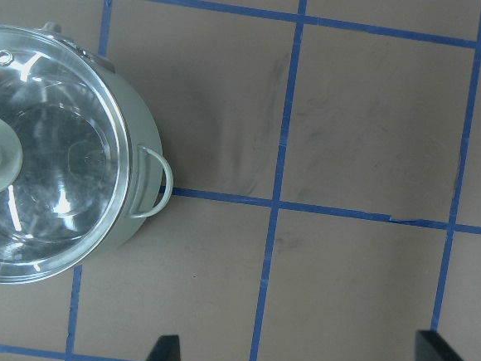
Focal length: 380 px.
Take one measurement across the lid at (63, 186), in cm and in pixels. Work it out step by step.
Actual span ≈ 21.4 cm
Edges: (63, 41), (63, 269)
Span in the image = 269 - 41 = 228 px
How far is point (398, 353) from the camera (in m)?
0.517
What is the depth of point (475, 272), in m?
0.511
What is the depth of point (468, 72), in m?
0.492
